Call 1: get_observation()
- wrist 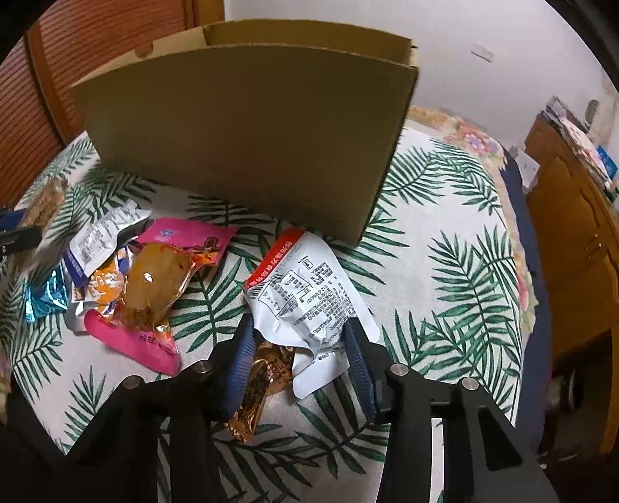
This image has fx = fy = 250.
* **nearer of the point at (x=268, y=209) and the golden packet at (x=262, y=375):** The golden packet at (x=262, y=375)
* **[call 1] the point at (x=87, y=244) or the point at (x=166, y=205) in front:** The point at (x=87, y=244)
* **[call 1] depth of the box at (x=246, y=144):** 0.127 metres
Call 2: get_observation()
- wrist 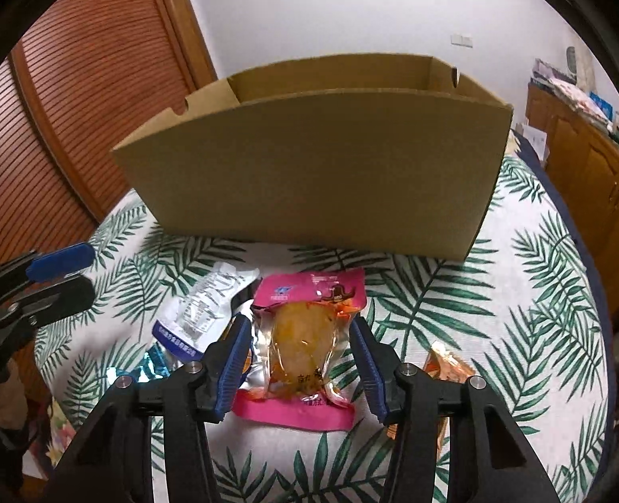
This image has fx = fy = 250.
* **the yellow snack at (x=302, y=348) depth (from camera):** 0.117 metres
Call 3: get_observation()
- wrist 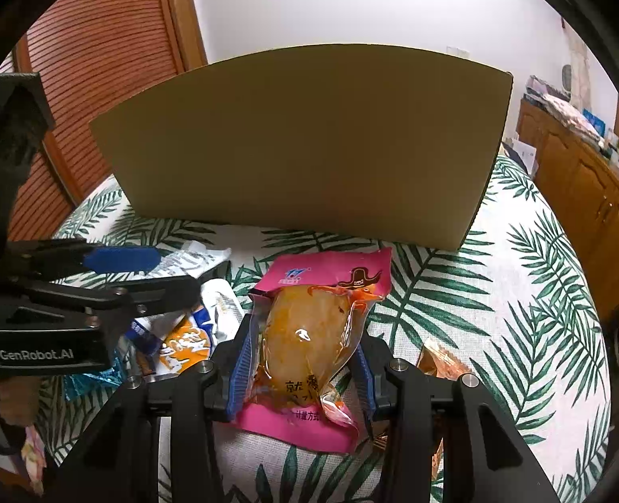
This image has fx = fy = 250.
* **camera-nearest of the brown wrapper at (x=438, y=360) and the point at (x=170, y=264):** The brown wrapper at (x=438, y=360)
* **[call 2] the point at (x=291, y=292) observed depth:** 0.166 metres
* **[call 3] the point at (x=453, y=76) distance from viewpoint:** 0.072 metres
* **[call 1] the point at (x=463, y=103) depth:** 1.340 metres
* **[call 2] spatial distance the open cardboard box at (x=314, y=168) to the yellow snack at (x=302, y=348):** 0.099 metres
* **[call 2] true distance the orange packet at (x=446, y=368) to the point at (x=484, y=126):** 0.126 metres
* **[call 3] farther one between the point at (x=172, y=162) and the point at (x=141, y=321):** The point at (x=172, y=162)
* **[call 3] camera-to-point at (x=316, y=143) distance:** 0.120 metres
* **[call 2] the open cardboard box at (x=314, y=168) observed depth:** 0.138 metres
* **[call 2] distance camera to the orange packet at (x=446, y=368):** 0.109 metres
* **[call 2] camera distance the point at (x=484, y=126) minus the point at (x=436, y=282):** -0.075 metres
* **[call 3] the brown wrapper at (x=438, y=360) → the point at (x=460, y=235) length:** 0.082 metres
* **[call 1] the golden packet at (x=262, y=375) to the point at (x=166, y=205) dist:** 0.160 metres
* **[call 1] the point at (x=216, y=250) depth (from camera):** 0.158 metres
